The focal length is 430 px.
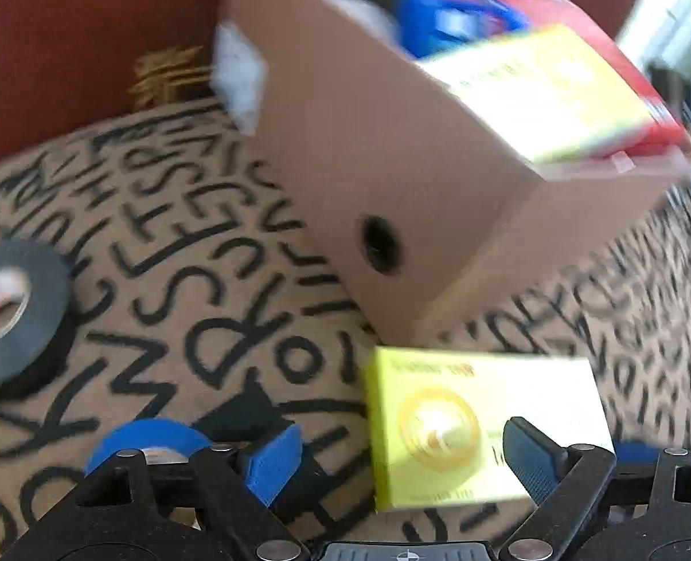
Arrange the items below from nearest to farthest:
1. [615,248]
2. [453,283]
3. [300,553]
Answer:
1. [300,553]
2. [453,283]
3. [615,248]

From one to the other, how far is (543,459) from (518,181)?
0.08 metres

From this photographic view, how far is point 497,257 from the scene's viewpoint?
151 millimetres

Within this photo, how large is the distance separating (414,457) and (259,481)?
7.0cm

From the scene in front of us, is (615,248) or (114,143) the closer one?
(114,143)

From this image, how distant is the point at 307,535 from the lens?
0.14 m

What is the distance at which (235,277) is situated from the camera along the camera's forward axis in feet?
0.68

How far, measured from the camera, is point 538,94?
16.1 centimetres

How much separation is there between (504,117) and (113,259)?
0.635ft

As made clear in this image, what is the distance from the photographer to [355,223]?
196mm

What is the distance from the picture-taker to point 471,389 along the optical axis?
0.16 meters

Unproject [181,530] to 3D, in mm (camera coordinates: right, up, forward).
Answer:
(-31, -43, 63)

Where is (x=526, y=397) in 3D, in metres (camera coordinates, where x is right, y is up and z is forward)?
(0.076, -0.049, 0.165)

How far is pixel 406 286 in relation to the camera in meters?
0.18

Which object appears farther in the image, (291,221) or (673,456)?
(291,221)

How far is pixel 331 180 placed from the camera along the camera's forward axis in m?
0.20

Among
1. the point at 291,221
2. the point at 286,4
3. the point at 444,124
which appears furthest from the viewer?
the point at 291,221

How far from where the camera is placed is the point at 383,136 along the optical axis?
0.532ft

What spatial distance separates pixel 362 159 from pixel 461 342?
0.353 feet

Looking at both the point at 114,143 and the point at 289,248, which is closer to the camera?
the point at 289,248

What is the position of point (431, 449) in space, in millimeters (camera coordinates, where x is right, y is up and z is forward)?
(31, -63, 149)

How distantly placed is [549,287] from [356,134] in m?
0.17

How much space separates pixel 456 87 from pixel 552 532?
6.57 inches
